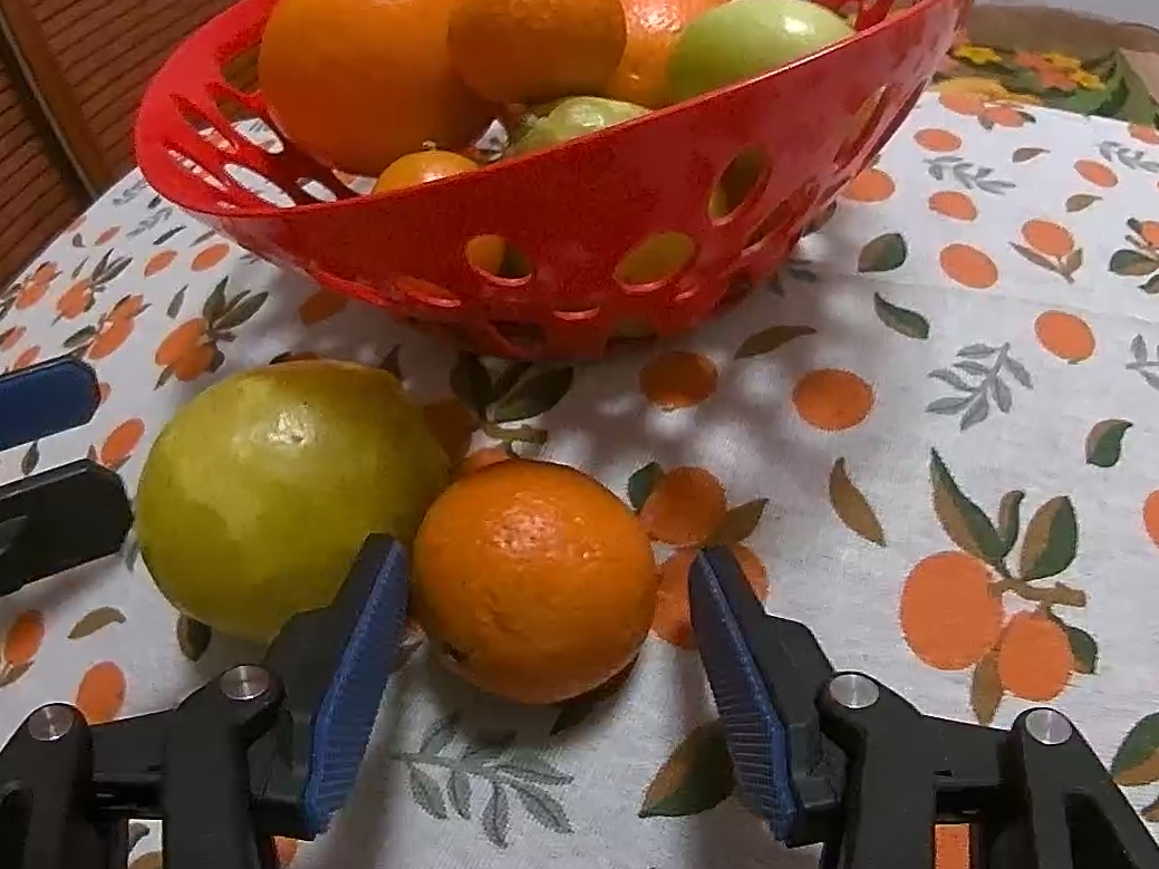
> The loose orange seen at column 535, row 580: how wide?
roughly 4.5cm
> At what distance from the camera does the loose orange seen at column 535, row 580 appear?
roughly 10.5cm
